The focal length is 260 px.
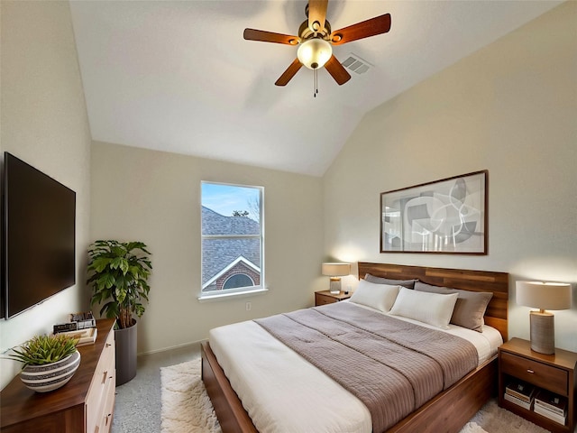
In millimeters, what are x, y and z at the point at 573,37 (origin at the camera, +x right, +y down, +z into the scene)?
(2383, -1495, 2143)

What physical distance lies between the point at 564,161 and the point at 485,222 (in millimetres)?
770

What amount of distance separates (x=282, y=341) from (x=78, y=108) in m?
2.84

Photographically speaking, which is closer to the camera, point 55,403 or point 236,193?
point 55,403

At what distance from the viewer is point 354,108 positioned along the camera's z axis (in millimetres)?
3764

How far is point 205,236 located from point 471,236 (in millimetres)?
3336

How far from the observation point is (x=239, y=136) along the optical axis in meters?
3.55

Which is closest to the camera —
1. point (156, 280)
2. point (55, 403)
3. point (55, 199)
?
point (55, 403)

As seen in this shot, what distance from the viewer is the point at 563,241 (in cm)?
218

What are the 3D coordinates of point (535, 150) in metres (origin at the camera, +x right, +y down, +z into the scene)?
(2.27, -0.61, 2.36)

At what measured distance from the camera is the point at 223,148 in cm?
364

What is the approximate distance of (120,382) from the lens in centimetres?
254

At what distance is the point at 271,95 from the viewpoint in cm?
314

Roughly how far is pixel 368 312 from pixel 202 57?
10.6 ft

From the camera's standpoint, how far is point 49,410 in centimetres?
103

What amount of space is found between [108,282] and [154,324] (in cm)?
106

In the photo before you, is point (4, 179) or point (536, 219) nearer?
point (4, 179)

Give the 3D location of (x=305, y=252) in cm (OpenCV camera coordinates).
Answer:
(30, 63, 455)

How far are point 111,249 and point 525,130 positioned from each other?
429 cm

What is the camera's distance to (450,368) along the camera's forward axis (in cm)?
185

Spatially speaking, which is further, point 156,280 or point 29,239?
point 156,280

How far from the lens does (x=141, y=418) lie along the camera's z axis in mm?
2080

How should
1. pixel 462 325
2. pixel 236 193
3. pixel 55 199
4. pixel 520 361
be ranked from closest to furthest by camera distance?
pixel 55 199
pixel 520 361
pixel 462 325
pixel 236 193
